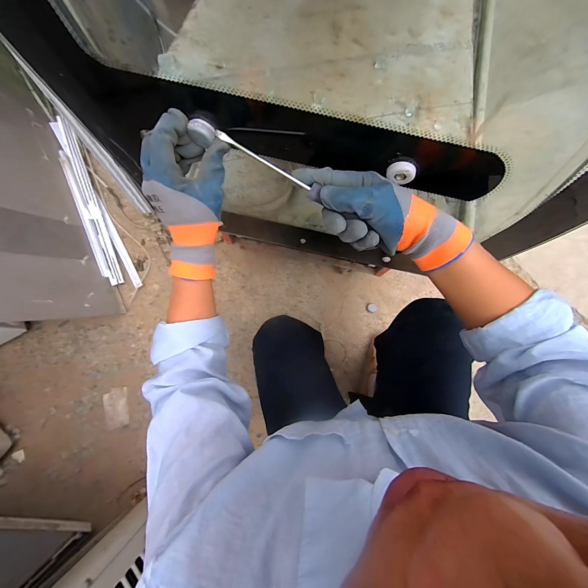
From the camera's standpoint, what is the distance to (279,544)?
0.18m

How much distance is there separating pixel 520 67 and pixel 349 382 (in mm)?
1600

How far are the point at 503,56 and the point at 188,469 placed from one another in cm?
196.8

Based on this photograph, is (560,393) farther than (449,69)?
No

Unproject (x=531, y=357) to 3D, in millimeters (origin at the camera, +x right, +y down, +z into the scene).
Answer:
(240, 64, 269)

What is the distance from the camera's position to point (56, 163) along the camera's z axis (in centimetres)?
96.1

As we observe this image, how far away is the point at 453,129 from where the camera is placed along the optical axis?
273 millimetres

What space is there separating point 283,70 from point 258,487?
0.41 metres

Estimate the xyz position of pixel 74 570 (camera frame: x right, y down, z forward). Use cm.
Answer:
(-38.4, 48.4, 46.6)

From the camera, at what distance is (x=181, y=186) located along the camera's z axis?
29.5 cm

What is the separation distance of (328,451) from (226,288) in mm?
750

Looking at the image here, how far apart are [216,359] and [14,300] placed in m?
0.66

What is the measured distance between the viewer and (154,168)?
0.28 metres

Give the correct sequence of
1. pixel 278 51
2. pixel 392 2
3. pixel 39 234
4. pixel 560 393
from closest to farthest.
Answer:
pixel 560 393 < pixel 278 51 < pixel 392 2 < pixel 39 234

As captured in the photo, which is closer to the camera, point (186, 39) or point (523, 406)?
point (523, 406)

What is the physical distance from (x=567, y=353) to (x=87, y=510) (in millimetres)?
1171

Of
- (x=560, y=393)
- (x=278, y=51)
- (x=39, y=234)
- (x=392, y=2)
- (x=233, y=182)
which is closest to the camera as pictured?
(x=560, y=393)

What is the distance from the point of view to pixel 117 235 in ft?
3.15

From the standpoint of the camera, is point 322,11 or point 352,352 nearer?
point 322,11

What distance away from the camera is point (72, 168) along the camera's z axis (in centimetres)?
97.4

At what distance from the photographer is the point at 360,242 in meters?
0.30

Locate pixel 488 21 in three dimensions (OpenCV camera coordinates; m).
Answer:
(0.452, -0.634, 0.620)

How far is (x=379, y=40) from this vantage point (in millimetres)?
311
